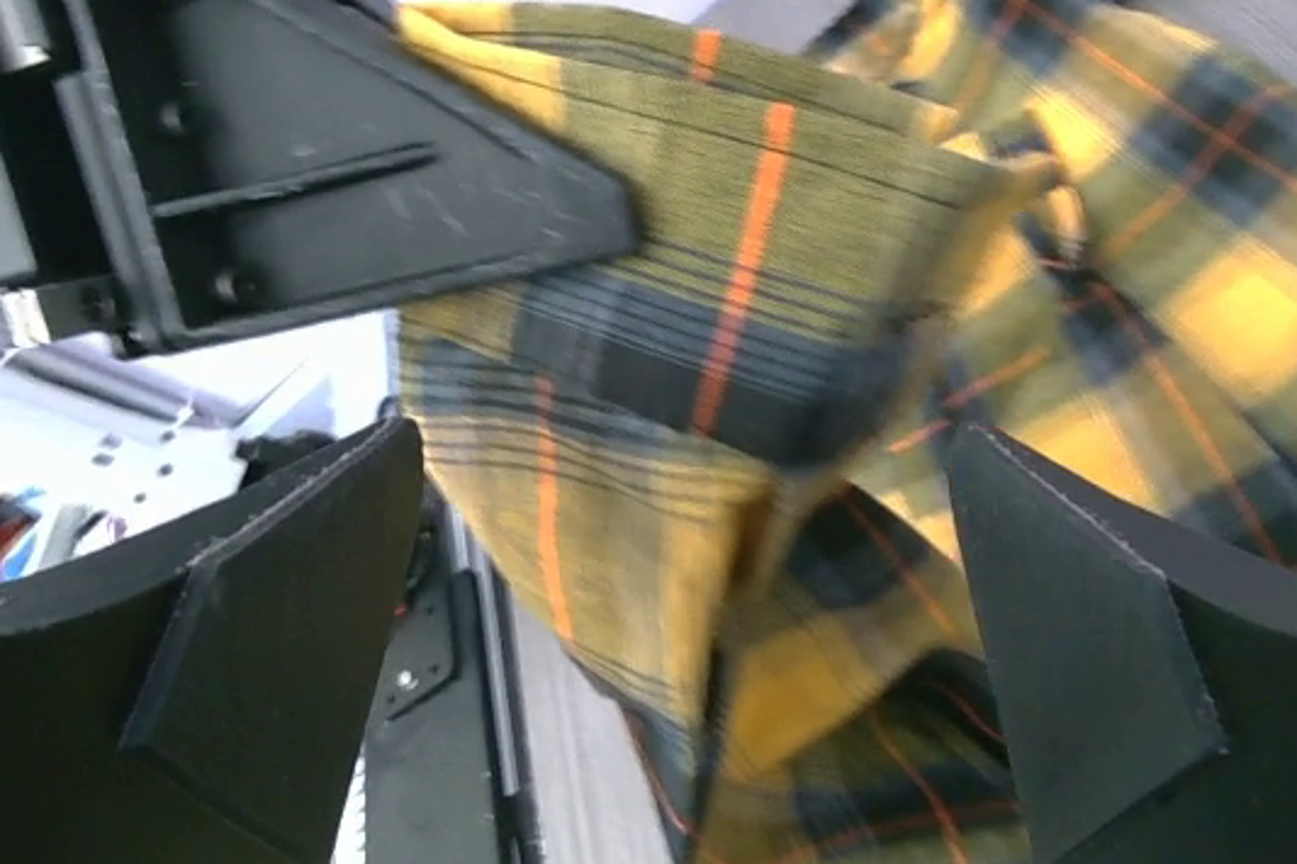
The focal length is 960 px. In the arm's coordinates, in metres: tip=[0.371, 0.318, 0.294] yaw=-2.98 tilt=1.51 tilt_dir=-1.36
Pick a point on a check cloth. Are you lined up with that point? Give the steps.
Check cloth: pixel (1200, 322)
Going straight down, the gripper lands at: (726, 472)
Error right in the picture ≈ 0.065 m
Error up in the picture ≈ 0.148 m
Picture right, in the arm's axes = (cos(yaw), sin(yaw)) = (cos(-2.98), sin(-2.98)) = (-0.987, -0.161)
Picture up, in the arm's axes = (-sin(yaw), cos(yaw)) = (0.161, -0.987)
Move = error right * picture right + error up * picture up = 0.065 * (-0.987, -0.161) + 0.148 * (0.161, -0.987) = (-0.040, -0.157) m
Goal = tip + move = (0.371, 0.318) + (-0.040, -0.157) = (0.331, 0.161) m
Length of the move = sqrt((-0.040)^2 + (-0.157)^2) = 0.162 m
Lined up (within 0.02 m)? 0.162 >= 0.02, so no
